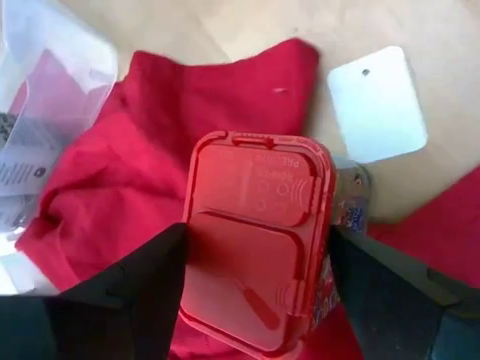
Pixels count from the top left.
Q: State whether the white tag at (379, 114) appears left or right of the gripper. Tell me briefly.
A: That's right.
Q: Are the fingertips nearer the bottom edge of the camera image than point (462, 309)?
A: No.
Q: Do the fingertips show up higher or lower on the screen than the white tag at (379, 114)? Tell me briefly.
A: The fingertips are lower in the photo.
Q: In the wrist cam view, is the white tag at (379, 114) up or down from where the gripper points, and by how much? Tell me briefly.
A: Just 3.3 centimeters up.
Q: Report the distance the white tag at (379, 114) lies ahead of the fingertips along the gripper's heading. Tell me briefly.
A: 6.3 centimeters more.
